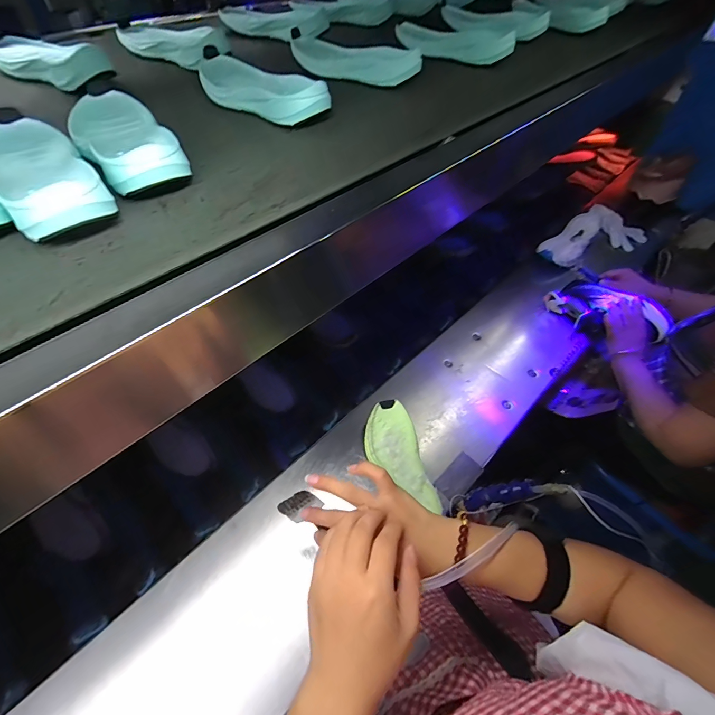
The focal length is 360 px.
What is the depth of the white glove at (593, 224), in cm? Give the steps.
Endpoints: (540, 254), (640, 228)
Physical size ~ 29.1 cm
Apparent size = sqrt((640 - 540)**2 + (254 - 228)**2) = 103 px
Distance from the camera = focal length * physical size / apparent size = 360 * 29.1 / 103 = 101.7 cm
